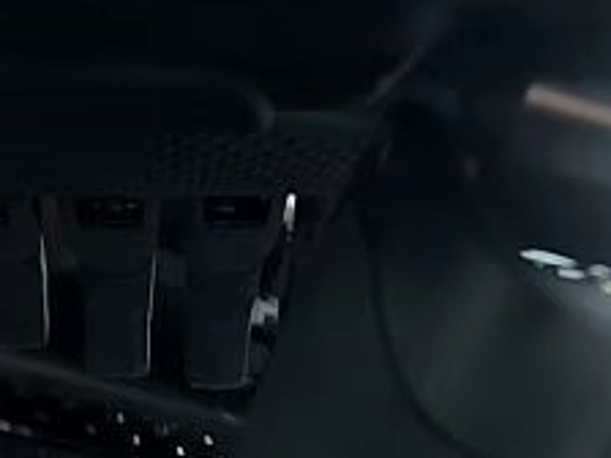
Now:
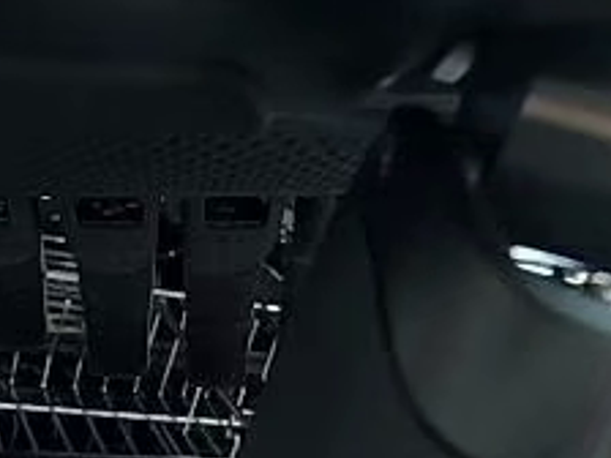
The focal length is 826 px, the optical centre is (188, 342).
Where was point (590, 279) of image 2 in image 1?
on the gripper
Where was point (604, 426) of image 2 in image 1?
on the gripper
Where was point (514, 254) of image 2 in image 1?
on the gripper
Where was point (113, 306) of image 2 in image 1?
on the gripper
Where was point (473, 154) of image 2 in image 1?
on the gripper
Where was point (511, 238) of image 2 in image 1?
on the gripper
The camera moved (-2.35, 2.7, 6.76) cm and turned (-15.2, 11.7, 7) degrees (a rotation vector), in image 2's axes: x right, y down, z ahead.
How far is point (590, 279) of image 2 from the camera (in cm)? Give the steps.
Match in image 1: it moves with the camera, so can't triangulate
Estimated depth ≈ 6.2 cm
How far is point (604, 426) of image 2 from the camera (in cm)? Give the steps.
Match in image 1: it moves with the camera, so can't triangulate
Estimated depth ≈ 5.5 cm
